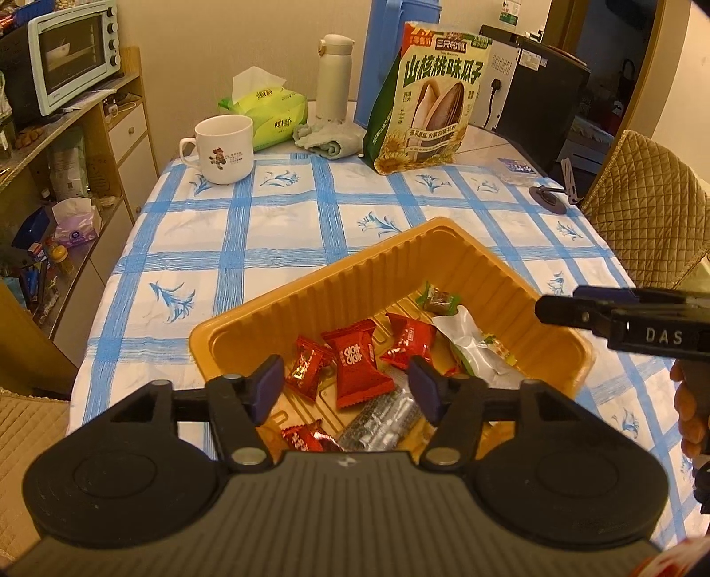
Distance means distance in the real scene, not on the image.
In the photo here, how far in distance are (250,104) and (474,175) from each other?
0.411 m

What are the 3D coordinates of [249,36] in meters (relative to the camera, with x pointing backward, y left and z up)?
(-0.853, 0.324, 0.819)

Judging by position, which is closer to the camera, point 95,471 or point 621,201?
point 95,471

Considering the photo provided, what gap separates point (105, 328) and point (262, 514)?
31.7 centimetres

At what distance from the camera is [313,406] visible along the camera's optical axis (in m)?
0.250

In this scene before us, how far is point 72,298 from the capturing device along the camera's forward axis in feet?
2.089

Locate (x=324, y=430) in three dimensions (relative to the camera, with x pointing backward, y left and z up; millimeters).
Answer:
(-237, 17, -115)

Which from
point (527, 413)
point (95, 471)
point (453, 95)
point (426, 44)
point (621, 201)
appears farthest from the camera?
point (621, 201)

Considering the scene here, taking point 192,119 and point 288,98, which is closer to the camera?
point 288,98

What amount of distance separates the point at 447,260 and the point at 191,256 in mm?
277

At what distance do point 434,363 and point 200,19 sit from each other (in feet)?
3.955

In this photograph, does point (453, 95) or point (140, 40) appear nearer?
point (453, 95)

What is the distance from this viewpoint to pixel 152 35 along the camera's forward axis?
29.84 inches

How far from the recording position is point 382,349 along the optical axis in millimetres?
291

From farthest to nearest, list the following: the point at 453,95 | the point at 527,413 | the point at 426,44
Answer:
1. the point at 453,95
2. the point at 426,44
3. the point at 527,413

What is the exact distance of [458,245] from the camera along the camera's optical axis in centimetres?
31.9

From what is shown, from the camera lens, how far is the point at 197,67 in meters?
0.899

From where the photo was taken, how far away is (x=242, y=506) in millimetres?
45

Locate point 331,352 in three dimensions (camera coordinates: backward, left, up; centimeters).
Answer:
(-26.5, 1.2, -5.8)

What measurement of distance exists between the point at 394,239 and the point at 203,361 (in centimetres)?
19.2

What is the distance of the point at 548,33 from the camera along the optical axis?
166.2 centimetres

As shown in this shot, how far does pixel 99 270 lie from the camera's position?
78.3 centimetres

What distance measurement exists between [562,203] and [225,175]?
24.22 inches
